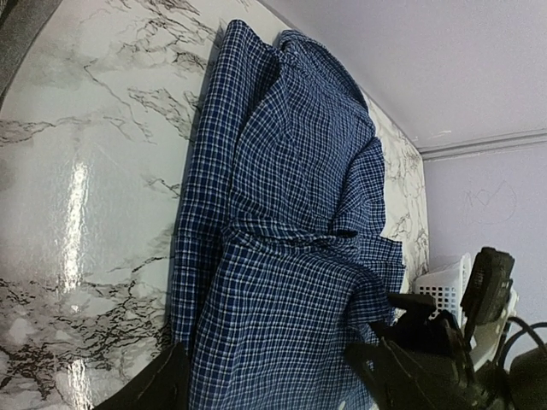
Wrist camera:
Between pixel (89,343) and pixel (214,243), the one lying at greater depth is pixel (214,243).
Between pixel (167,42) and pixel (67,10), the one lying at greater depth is pixel (167,42).
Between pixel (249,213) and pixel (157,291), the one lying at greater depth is pixel (249,213).
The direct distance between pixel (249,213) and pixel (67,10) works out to 0.186 m.
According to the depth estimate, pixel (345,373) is 0.221 m from the camera.
